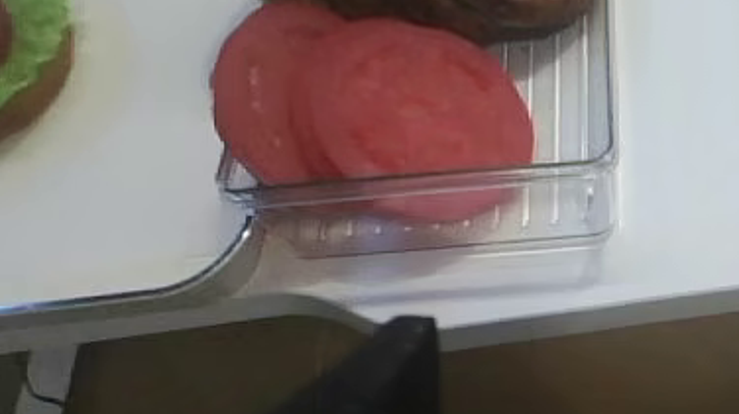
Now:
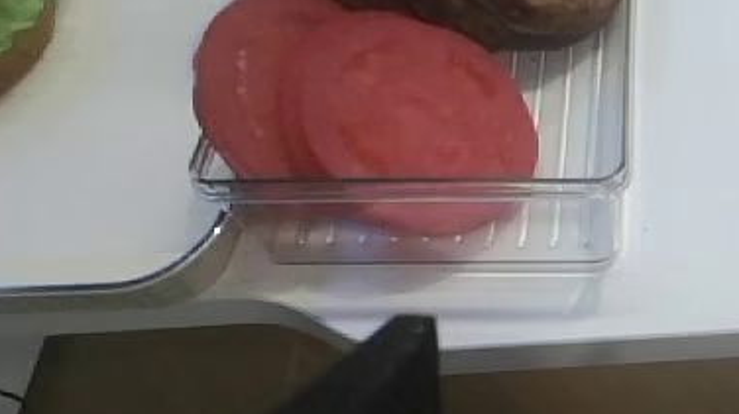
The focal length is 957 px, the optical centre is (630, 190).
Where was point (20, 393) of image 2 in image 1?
[61, 398]
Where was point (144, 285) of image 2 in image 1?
[183, 289]
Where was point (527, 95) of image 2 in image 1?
[520, 84]
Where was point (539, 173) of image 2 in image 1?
[536, 158]
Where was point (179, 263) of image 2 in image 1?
[213, 267]
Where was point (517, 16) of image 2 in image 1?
[504, 12]
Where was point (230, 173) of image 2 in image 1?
[253, 181]
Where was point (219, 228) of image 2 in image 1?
[246, 232]
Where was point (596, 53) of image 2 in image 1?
[581, 39]
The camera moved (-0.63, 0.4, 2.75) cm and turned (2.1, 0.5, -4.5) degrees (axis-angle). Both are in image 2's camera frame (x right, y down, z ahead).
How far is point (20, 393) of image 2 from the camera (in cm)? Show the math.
In image 1: (61, 398)
Lens distortion: small
Without the rotation = (61, 398) rotated by (-2.1, -0.5, 4.5) degrees = (29, 390)
Disparity in x = 29 - 20 = 9 px, too small to triangulate
Depth by eye ~ 121.1 cm
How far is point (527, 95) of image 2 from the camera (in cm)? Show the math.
In image 1: (520, 84)
Lens distortion: small
Without the rotation = (520, 84) rotated by (-2.1, -0.5, 4.5) degrees = (519, 111)
Disparity in y = 111 - 95 = 16 px
Pixels from centre = 111 - 190 = -79 px
Depth = (focal length * move down - pixels from centre * move ahead) / disparity = (957 * 0.4 - (-79) * 2.75) / 16 = (382.8 - (-217.25)) / 16 = 600.05 / 16 = 37.5 cm
